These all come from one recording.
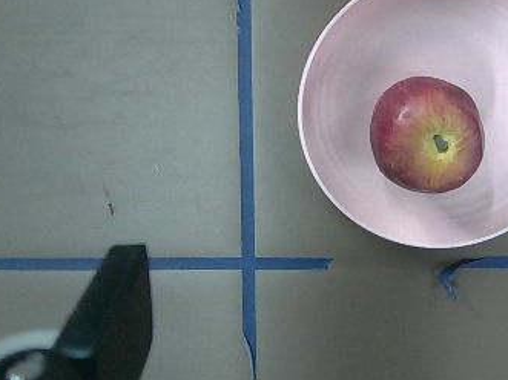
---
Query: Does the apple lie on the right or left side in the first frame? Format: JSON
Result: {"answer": "right"}
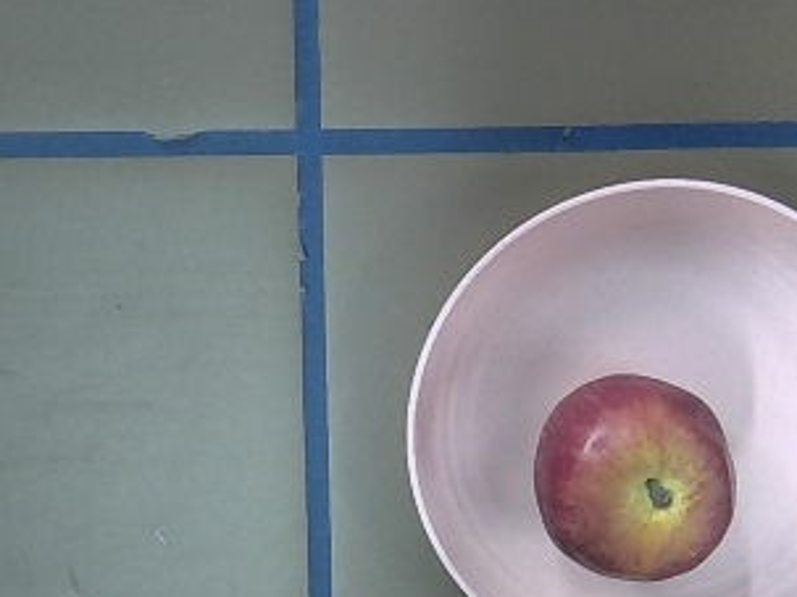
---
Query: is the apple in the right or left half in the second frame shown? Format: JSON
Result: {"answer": "right"}
